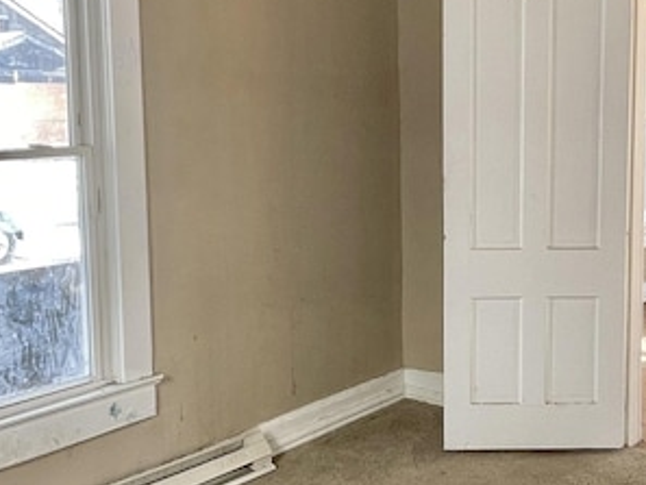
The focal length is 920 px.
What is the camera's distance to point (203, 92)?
346 cm

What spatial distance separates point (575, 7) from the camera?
3.42 metres

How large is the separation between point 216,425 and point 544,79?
1847 millimetres

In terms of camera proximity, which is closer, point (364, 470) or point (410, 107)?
point (364, 470)

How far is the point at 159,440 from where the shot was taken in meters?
3.48

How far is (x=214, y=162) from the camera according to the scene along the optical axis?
3528mm

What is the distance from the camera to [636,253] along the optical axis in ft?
11.9

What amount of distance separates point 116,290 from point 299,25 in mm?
1319

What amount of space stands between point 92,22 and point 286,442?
183 cm

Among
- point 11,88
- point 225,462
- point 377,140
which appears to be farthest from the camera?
point 377,140

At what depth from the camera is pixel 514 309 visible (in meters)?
3.66

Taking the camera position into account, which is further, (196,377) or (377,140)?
(377,140)

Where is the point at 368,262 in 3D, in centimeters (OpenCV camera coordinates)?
(21, 9, 424)

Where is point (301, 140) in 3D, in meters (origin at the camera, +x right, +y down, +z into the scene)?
(-0.09, -0.43, 3.85)

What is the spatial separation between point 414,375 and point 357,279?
600 millimetres

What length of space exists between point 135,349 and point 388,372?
1452 millimetres

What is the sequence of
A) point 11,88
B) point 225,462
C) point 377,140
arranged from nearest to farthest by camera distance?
point 11,88 < point 225,462 < point 377,140

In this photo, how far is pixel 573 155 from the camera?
3505 mm

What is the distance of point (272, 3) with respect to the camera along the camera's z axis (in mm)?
3671

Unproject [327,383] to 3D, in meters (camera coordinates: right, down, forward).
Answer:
(0.03, 0.62, 4.10)

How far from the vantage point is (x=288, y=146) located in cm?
380

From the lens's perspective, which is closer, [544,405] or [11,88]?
[11,88]

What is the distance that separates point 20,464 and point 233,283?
997mm
